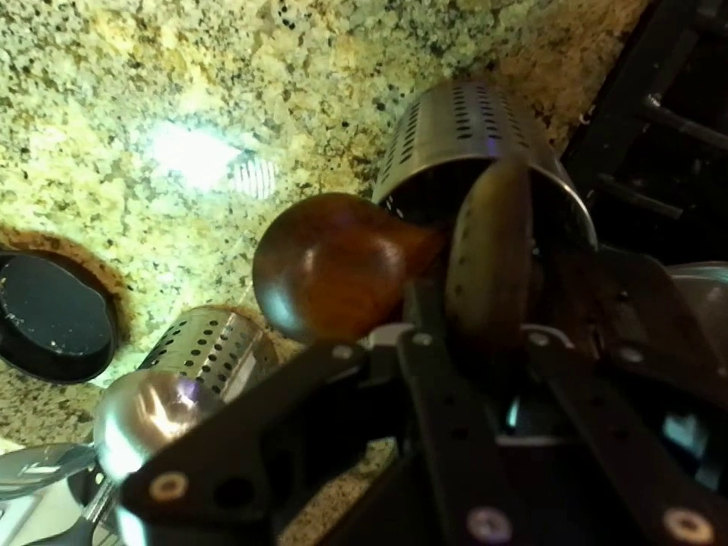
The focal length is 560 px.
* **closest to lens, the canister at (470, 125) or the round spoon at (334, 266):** the round spoon
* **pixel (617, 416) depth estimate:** 9.4 cm
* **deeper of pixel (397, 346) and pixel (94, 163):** pixel (94, 163)
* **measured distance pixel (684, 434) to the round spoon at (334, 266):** 17.0 cm
